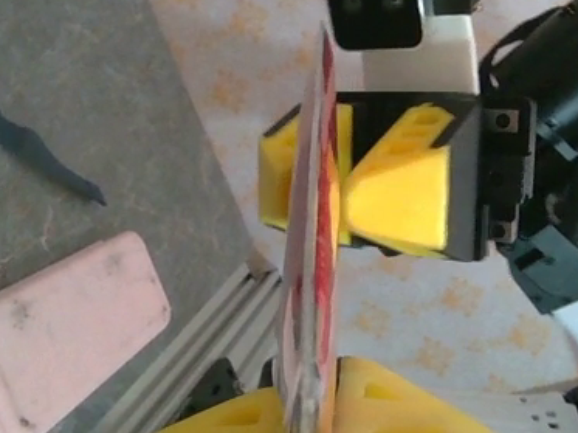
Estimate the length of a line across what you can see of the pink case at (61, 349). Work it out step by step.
Physical size ≈ 8.9 cm
Edge pixels: (26, 279), (85, 396)
Apparent size = √((85 − 26)² + (396 − 279)²) = 131 px
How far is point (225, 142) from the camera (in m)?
0.81
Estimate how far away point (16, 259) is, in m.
0.43
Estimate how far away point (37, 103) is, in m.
0.51
